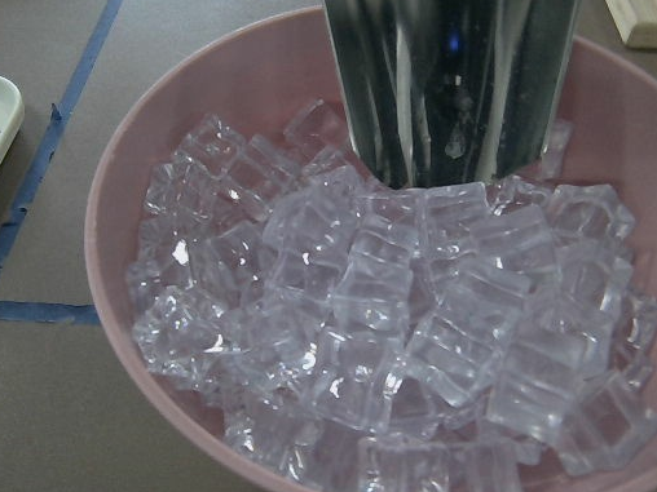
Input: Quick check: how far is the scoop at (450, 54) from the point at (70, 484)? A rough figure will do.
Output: 0.20 m.
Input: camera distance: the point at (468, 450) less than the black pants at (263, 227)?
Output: No black pants in view, so I can't say.
